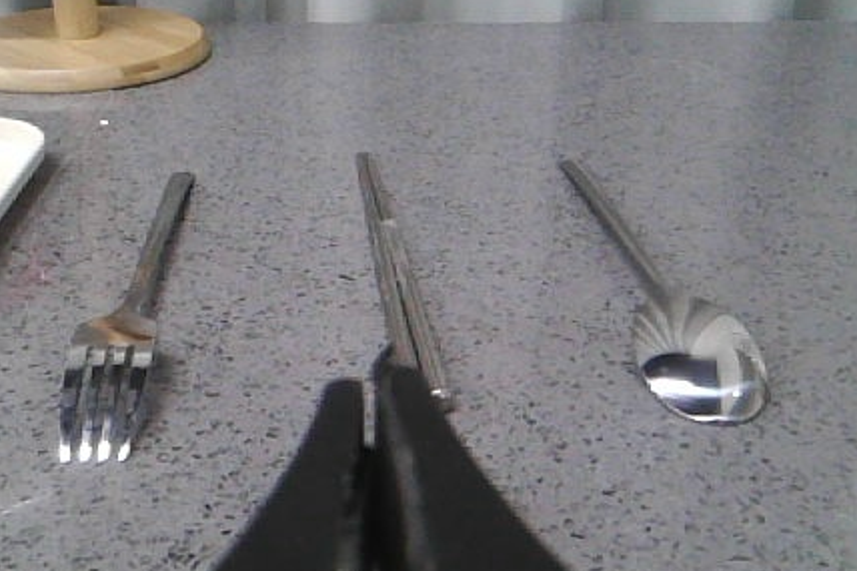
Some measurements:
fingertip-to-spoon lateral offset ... 10 cm right
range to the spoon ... 29 cm
